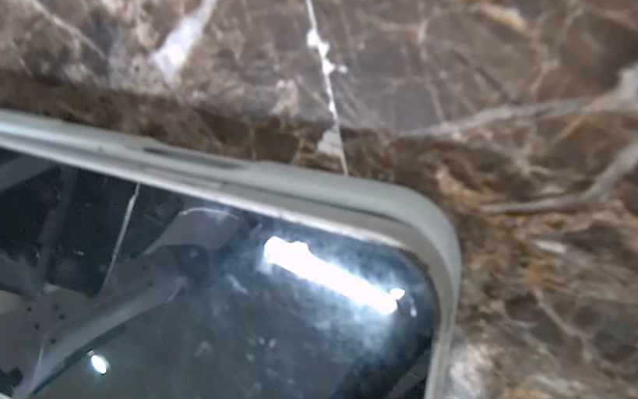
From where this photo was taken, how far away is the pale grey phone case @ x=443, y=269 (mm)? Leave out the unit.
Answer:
80
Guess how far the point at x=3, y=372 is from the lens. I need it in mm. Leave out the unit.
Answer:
143
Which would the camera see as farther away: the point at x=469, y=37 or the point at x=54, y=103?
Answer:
point at x=54, y=103
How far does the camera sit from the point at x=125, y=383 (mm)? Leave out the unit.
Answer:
119
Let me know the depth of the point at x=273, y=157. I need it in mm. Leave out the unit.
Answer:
102
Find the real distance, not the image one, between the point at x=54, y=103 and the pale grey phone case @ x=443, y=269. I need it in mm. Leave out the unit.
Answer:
93
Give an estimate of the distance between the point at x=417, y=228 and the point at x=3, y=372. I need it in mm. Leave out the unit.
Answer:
123
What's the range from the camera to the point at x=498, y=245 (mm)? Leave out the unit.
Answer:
88
